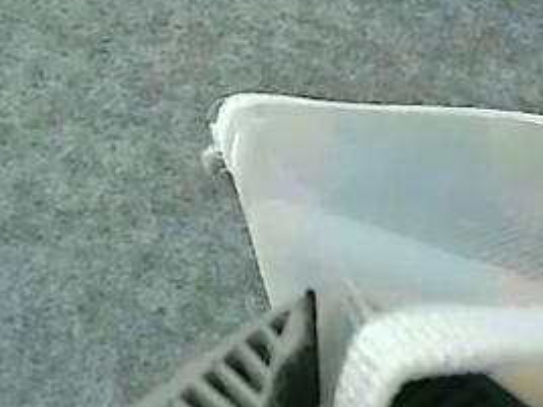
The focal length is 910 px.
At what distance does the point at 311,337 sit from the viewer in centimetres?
13.5

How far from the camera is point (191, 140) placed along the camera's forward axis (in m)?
0.302

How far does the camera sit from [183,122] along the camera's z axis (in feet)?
1.002

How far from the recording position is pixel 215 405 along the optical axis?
0.113 metres

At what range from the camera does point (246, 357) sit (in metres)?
0.124

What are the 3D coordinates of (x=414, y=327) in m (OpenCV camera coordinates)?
(0.018, 0.016, 0.116)

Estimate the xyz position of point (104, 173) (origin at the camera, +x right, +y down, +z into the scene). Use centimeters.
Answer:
(-5.1, -0.9, 29.9)

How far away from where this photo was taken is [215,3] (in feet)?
1.068

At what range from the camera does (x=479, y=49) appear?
12.30 inches

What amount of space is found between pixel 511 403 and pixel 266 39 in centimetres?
22.6

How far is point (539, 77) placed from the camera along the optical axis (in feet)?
1.004

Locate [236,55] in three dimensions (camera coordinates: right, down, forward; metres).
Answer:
(-0.012, -0.050, 0.316)

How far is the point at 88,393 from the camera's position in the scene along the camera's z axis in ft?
0.875

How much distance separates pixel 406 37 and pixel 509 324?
0.699 ft
